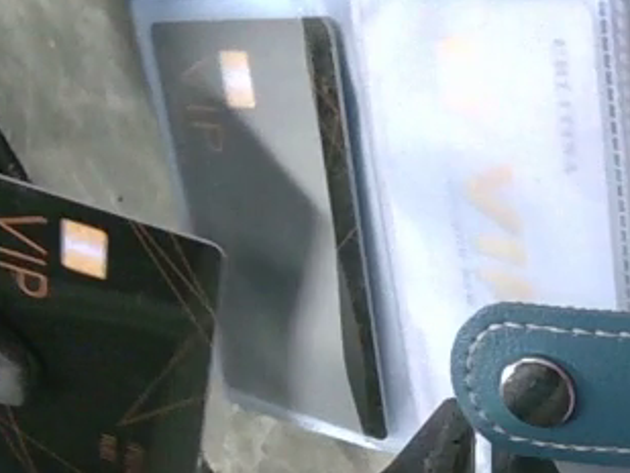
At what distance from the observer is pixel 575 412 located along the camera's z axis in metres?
0.10

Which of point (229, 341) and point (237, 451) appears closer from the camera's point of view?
point (229, 341)

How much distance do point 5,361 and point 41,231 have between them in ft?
0.10

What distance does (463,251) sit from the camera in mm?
144

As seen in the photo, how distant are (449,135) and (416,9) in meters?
0.02

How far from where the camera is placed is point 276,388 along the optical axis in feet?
0.69

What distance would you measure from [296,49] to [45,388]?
9.4 centimetres

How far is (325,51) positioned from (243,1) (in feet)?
0.08

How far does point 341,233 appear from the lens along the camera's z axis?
0.17 metres

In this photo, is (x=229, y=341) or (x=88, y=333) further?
(x=229, y=341)

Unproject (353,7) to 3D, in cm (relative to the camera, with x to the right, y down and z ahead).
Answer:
(0.7, -3.8, 15.1)

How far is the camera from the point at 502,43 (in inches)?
4.89

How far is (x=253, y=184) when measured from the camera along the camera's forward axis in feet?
0.63

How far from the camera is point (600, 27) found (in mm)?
109

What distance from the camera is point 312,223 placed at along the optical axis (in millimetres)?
178

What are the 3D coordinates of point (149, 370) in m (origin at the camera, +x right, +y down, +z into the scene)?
(-0.033, 0.028, 0.195)

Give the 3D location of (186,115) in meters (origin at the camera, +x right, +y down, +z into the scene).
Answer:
(-0.026, -0.025, 0.201)

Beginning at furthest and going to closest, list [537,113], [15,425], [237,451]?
[237,451] > [15,425] > [537,113]

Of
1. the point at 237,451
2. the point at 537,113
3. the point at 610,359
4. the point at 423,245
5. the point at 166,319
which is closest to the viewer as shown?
the point at 610,359

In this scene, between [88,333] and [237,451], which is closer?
[88,333]

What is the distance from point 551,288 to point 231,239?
92 mm

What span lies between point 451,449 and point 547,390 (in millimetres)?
19

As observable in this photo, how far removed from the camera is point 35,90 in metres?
0.34
